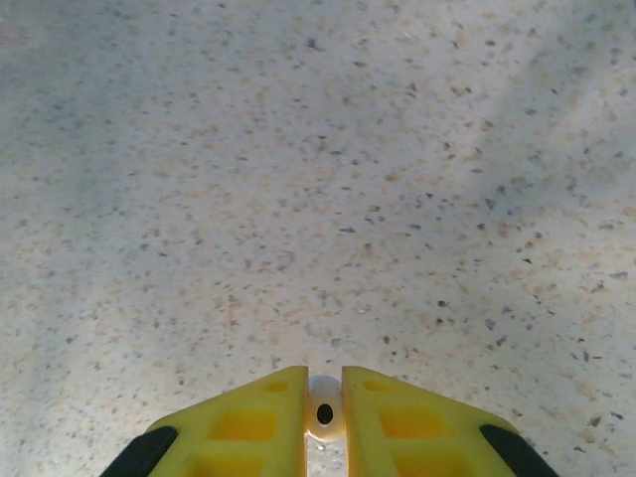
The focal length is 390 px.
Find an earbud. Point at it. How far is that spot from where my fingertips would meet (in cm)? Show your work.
Where the fingertips would meet: pixel (325, 387), depth: about 9.3 cm
Earbud: pixel (325, 426), depth: about 9.1 cm
Ahead = object depth - fingertip depth = 9.1 - 9.3 = -0.2 cm
Right of the fingertips: about 0.0 cm
Down from the fingertips: about 0.9 cm
Straight-line distance = sqrt(ahead^2 + right^2 + down^2) = sqrt((-0.2)^2 + 0.0^2 + 0.9^2) = 0.9 cm
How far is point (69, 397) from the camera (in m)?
0.19
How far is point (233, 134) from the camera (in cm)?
15.3
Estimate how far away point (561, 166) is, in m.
0.10
